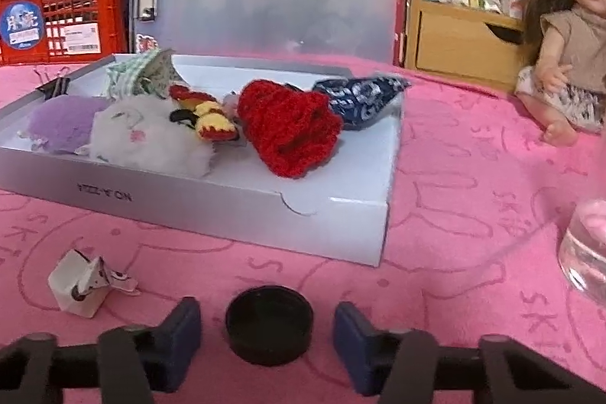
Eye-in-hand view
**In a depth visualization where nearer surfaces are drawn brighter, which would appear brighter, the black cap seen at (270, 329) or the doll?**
The black cap

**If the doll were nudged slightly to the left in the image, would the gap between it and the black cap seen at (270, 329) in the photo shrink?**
Yes

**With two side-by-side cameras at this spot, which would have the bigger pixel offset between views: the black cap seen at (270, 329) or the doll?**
The black cap

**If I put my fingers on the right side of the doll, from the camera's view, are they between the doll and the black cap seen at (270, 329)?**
No

